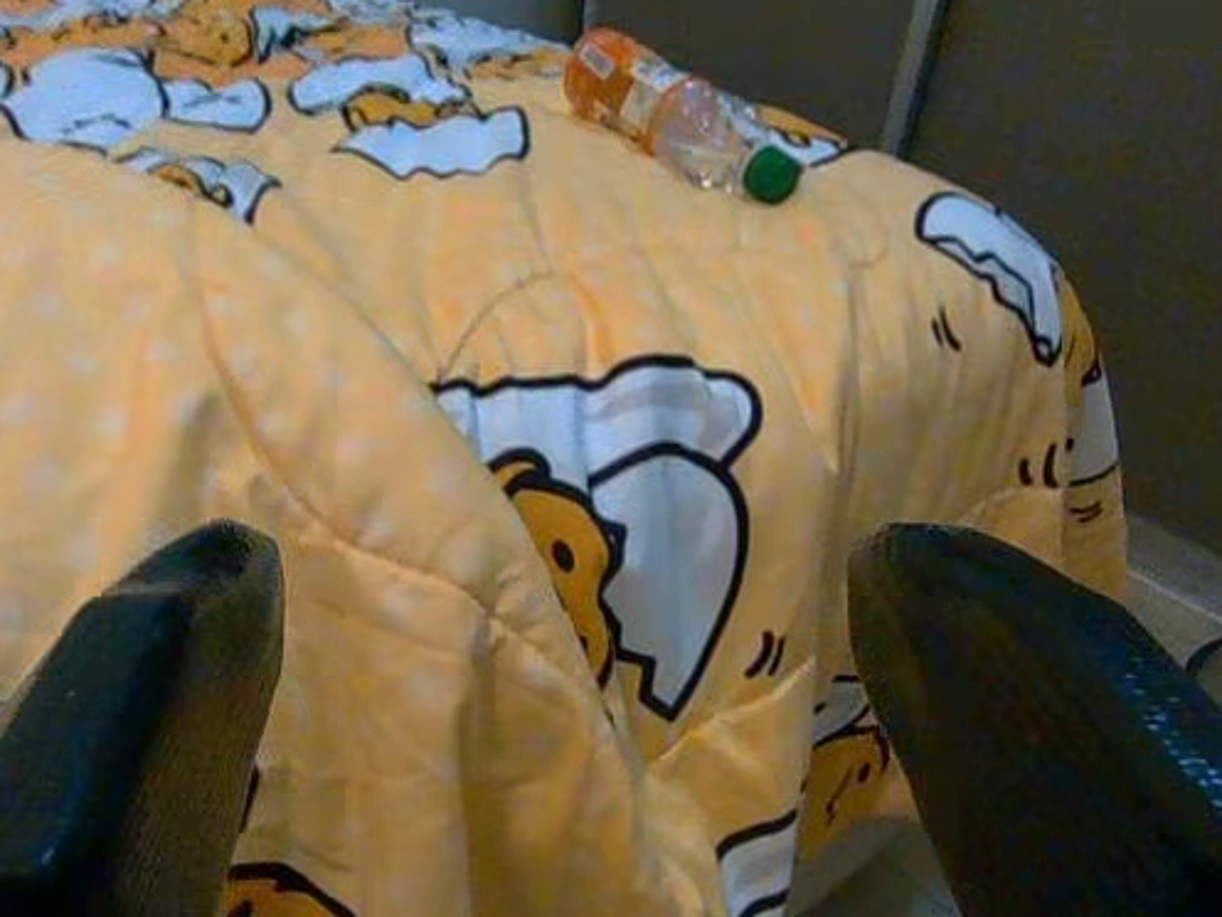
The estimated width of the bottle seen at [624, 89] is 2 inches.
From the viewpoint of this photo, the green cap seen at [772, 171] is 23 inches away.
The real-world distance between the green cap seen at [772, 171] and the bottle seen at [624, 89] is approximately 5 inches.
